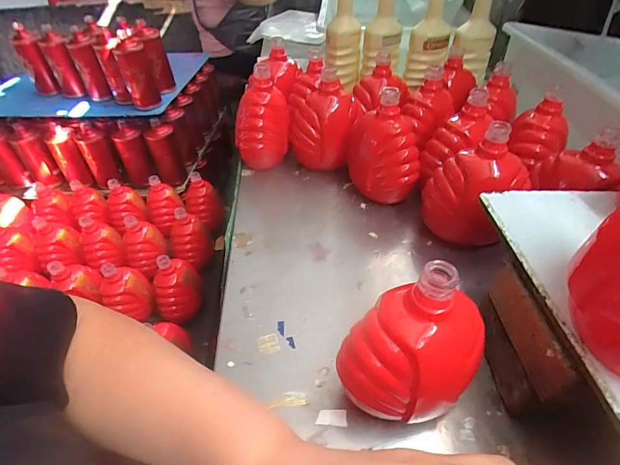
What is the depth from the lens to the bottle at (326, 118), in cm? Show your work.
Edges: (334, 67), (299, 163)
True size across the view: about 18.4 cm
Size in pixels = sqrt((334 - 299)^2 + (163 - 67)^2) = 102 px
Focal length: about 360 px
Distance from the camera = focal length * true size / size in pixels = 360 * 18.4 / 102 = 64.9 cm
